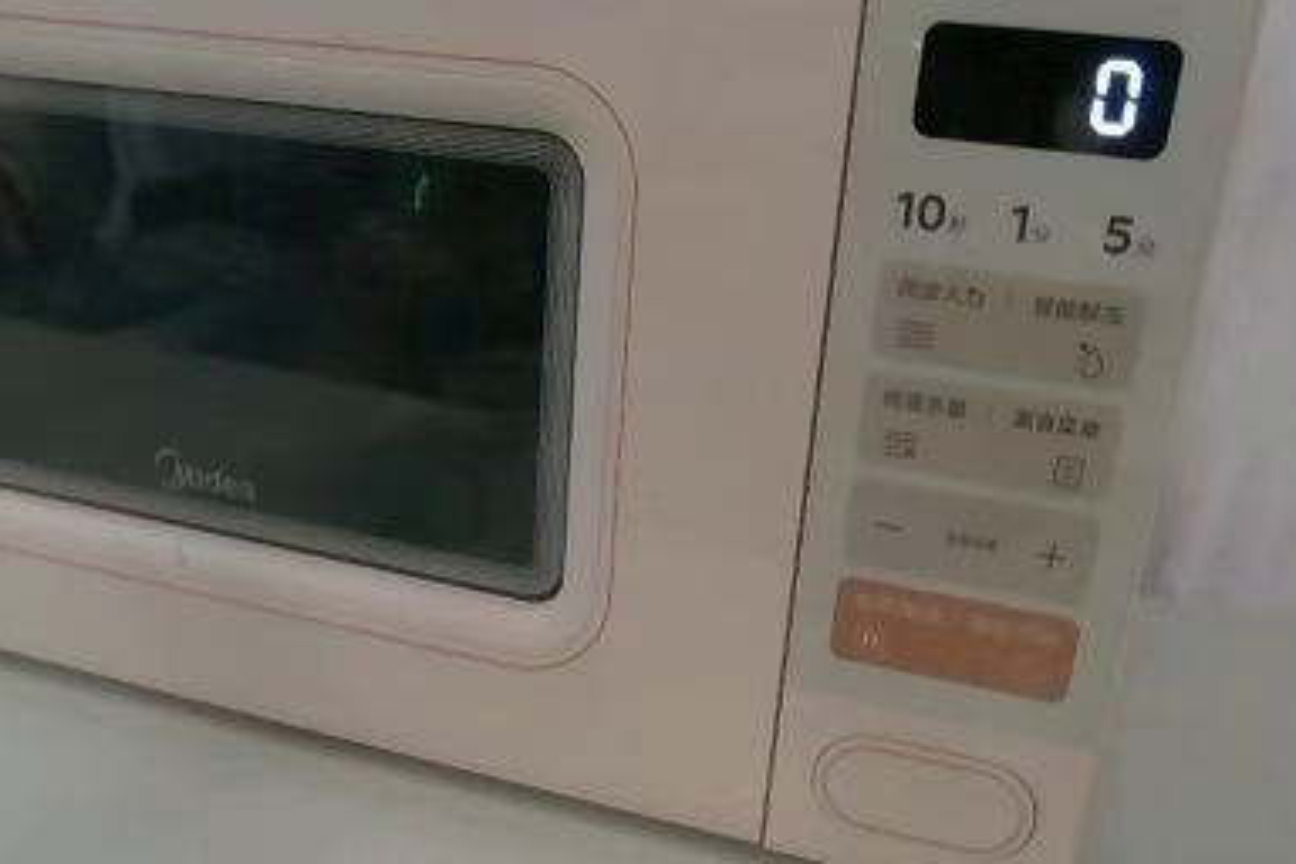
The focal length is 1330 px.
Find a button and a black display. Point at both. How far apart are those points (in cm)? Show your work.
Button: pixel (929, 798), depth: about 34.6 cm
Black display: pixel (1014, 89), depth: about 28.2 cm
Difference across the image: about 16.4 cm
Depth difference = 34.6 - 28.2 = 6.4 cm
Distance = sqrt(difference across the image^2 + depth difference^2) = sqrt(16.4^2 + 6.4^2) = 17.6 cm
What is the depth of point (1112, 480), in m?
0.30
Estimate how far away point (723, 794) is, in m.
0.37
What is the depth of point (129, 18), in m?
0.34
